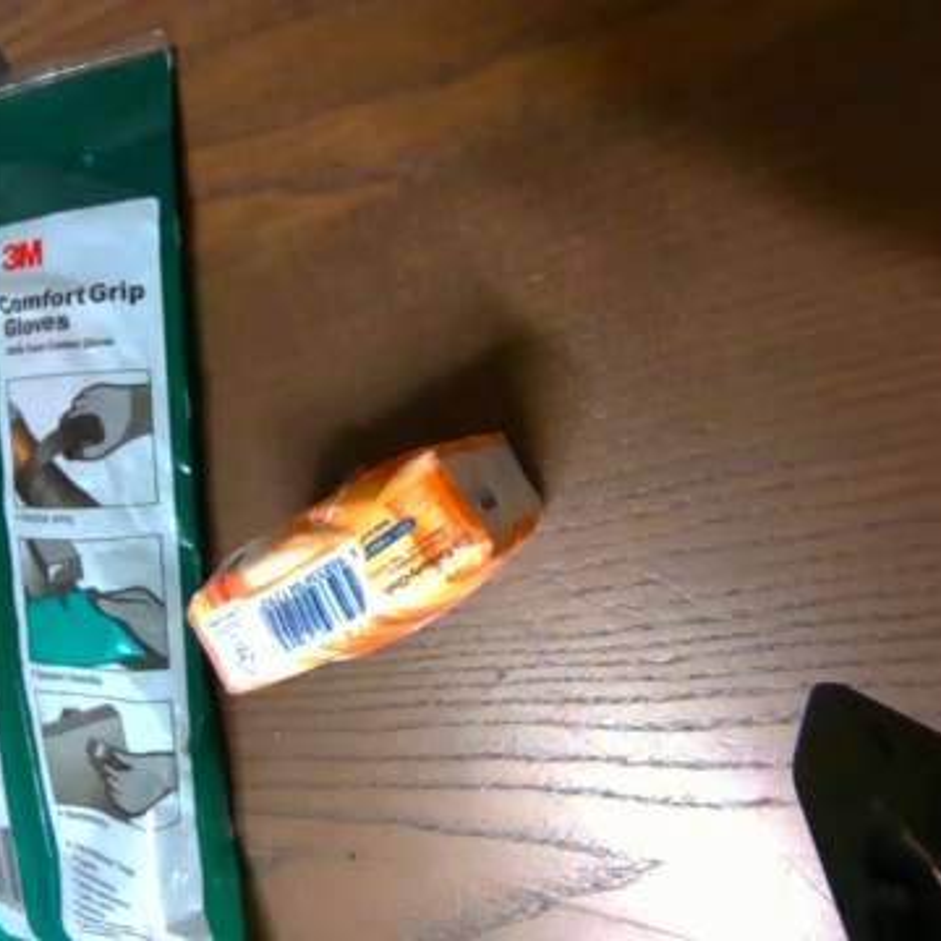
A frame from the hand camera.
In the wrist camera view, aligning the jaws with the long dark green pouch located at 16,184 takes a move of 10.0 cm left and 4.3 cm up.
For the fingers to line up with the small orange packet located at 375,560, the hand should shift 0.5 cm right.
